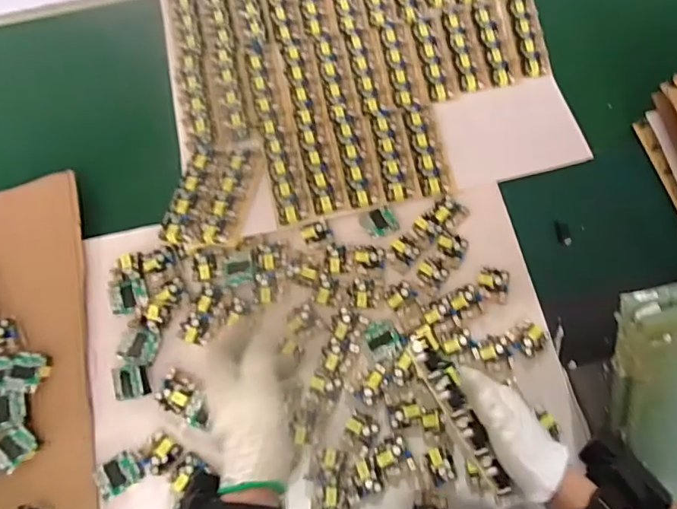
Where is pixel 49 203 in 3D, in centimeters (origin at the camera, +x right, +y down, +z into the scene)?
(-33.4, -6.3, 64.6)

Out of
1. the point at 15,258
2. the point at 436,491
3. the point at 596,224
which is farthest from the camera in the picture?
the point at 15,258

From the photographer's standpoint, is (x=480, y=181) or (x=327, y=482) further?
(x=480, y=181)

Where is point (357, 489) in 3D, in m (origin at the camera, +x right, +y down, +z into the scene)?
(0.023, 0.233, 0.518)

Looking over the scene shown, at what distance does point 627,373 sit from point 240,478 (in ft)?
1.01

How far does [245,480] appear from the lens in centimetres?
38.9

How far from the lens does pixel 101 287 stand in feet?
2.01

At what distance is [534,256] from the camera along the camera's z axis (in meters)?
0.56

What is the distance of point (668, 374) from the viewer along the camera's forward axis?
36.8 cm

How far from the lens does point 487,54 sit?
0.65 meters

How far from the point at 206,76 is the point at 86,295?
12.24 inches

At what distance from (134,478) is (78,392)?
116 mm

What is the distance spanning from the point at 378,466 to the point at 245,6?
0.62m

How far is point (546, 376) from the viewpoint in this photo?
519 millimetres

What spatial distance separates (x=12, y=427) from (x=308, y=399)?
0.988 ft

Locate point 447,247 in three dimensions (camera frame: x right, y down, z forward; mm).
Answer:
(129, -9, 574)

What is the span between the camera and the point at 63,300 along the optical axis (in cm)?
62.6

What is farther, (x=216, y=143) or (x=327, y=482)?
(x=216, y=143)

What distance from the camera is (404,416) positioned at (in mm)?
533

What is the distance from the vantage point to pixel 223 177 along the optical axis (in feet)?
2.07

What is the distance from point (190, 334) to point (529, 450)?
376 millimetres

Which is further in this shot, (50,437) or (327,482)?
(50,437)

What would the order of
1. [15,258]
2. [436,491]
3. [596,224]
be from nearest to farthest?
1. [436,491]
2. [596,224]
3. [15,258]
